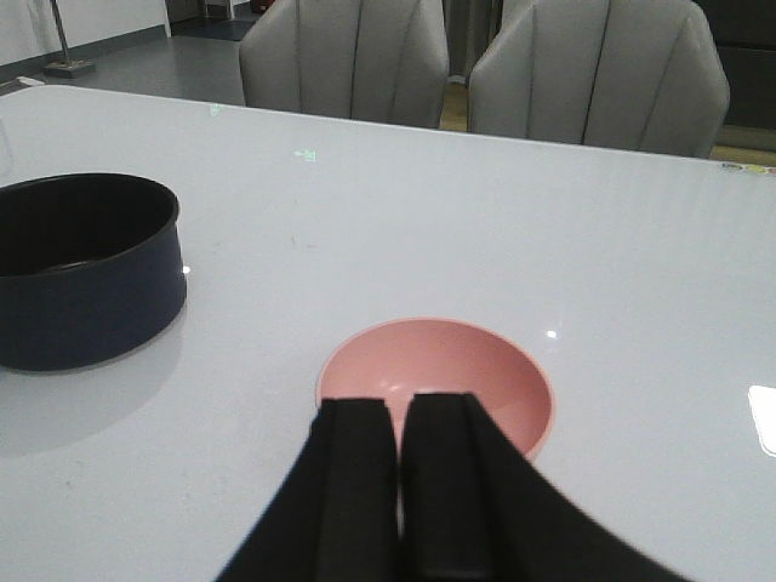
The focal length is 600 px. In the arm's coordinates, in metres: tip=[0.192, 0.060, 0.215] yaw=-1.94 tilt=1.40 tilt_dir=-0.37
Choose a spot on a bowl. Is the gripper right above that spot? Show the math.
Bowl: pixel (400, 358)
Spot straight below the gripper: (399, 441)
Gap right in the picture ≈ 0.003 m
Gap up in the picture ≈ 0.232 m
Picture right, in the arm's axes = (cos(yaw), sin(yaw)) = (cos(-1.94), sin(-1.94)) = (-0.361, -0.933)
Picture up, in the arm's axes = (-sin(yaw), cos(yaw)) = (0.933, -0.361)
Move = gap right · picture right + gap up · picture up = 0.003 · (-0.361, -0.933) + 0.232 · (0.933, -0.361) = (0.215, -0.087) m
New position = tip + move = (0.192, 0.060) + (0.215, -0.087) = (0.407, -0.027) m
Distance to move = √(0.215² + (-0.087)²) = 0.232 m
Lined up (within 0.02 m)? 0.232 ≥ 0.02, so no
